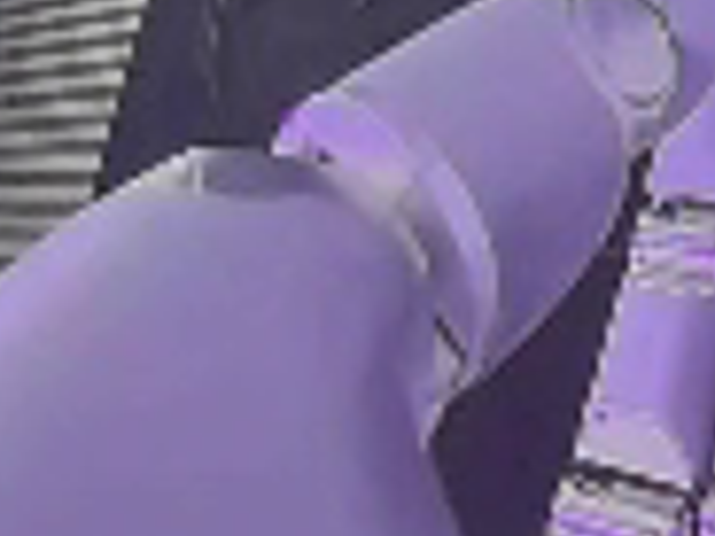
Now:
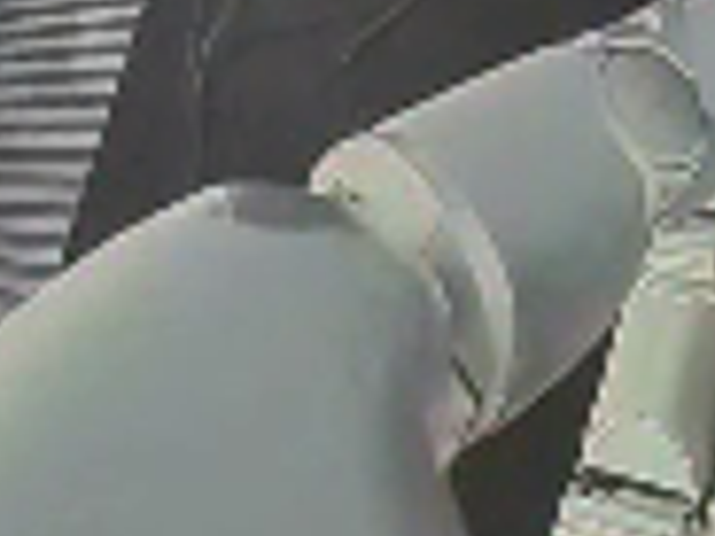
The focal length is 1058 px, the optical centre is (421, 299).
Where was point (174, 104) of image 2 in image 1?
[191, 62]
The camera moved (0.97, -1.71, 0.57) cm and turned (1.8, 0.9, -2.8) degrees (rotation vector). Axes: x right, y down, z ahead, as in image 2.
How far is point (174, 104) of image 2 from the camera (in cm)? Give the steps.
Same point in image 1: (191, 62)
Lens distortion: too large to triangulate
Depth by eye ≈ 110.7 cm
